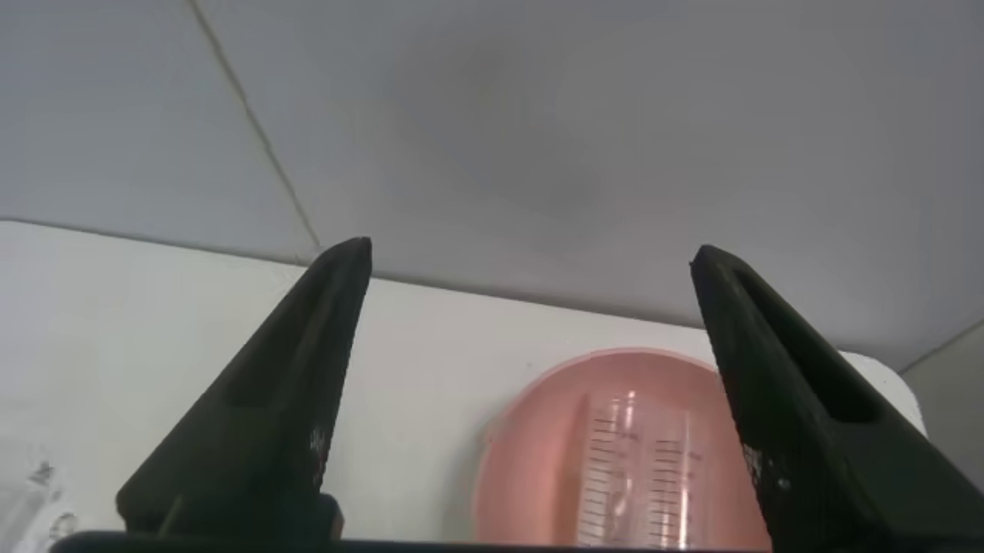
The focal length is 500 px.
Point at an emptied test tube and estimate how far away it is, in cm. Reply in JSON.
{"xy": [640, 512], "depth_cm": 23.2}
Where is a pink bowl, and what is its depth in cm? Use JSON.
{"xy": [528, 489], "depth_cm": 23.9}
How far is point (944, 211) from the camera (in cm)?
21.6
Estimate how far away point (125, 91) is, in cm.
25.9
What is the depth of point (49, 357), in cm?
33.1
